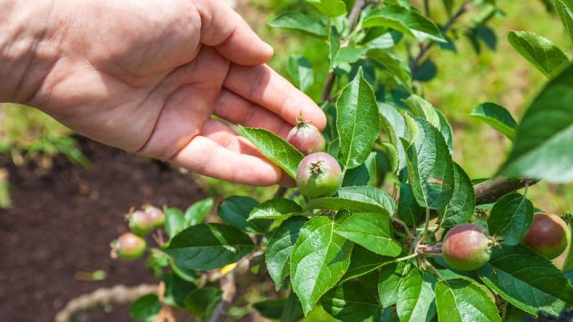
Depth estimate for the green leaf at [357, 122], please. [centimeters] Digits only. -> 59.0
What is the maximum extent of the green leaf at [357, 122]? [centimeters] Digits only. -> 7.5
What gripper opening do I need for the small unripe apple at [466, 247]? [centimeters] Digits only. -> 3.1
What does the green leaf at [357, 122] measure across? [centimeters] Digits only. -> 3.2
